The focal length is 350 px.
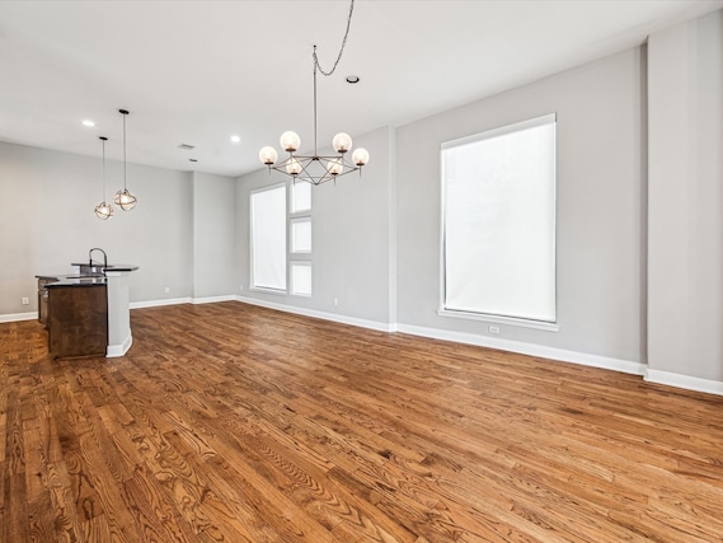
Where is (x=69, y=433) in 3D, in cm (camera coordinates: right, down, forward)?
(-200, 111, 242)

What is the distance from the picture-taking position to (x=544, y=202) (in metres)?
4.03

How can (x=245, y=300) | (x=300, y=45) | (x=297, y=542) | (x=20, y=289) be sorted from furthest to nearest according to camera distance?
(x=245, y=300), (x=20, y=289), (x=300, y=45), (x=297, y=542)

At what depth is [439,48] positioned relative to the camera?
136 inches

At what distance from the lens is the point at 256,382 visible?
3.39 m

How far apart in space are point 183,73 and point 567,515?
501 cm

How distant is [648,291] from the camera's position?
130 inches

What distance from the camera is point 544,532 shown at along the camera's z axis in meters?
1.52

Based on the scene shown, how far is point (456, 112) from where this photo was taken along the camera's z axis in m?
4.81

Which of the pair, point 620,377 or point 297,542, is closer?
point 297,542

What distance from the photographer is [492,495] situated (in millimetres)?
1760

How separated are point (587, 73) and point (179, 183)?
27.3ft

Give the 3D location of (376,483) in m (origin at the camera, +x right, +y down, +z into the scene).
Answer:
(0.08, 1.12, 1.85)

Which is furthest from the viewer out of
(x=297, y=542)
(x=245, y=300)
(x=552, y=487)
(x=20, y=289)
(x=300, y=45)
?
(x=245, y=300)

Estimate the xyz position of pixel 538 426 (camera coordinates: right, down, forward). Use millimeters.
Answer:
(1254, 1101, 2471)

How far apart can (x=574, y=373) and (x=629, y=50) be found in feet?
10.7

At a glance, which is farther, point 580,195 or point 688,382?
point 580,195

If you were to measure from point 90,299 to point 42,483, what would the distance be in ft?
9.97

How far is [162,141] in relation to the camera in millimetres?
6264

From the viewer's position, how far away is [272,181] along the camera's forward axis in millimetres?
7949

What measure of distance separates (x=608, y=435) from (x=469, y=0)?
3.40 meters

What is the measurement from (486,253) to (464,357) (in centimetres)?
138

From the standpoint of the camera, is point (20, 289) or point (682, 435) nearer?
point (682, 435)
